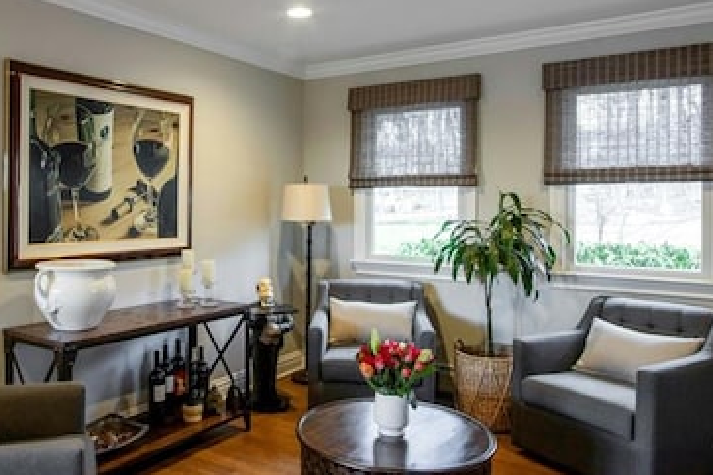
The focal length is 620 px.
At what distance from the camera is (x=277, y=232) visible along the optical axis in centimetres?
485

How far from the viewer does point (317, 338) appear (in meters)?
3.96

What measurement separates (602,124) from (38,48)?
3324mm

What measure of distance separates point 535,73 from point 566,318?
5.25ft

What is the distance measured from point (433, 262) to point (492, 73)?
4.52 feet

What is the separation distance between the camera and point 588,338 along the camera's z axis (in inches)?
150

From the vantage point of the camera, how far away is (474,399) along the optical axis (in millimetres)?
4049

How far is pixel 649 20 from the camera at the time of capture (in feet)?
12.7

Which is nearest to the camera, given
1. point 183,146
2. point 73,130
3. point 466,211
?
point 73,130

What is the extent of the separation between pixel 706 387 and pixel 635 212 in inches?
45.2

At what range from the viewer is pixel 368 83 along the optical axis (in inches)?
190

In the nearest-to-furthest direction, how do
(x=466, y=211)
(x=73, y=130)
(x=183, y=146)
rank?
(x=73, y=130) → (x=183, y=146) → (x=466, y=211)

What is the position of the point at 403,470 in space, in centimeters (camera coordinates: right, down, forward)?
(15, 82, 234)

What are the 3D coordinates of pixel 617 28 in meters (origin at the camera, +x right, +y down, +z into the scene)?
(1.55, -1.28, 3.96)

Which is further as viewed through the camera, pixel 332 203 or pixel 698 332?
pixel 332 203

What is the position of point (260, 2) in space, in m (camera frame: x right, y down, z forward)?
(-0.54, -1.32, 3.36)

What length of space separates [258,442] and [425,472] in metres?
1.52

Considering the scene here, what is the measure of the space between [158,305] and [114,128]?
106 cm

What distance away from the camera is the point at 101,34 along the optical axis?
3.25 metres

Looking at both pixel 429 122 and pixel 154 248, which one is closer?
pixel 154 248

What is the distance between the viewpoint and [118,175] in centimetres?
339

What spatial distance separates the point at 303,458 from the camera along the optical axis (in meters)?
2.61

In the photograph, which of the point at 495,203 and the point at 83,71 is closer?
the point at 83,71
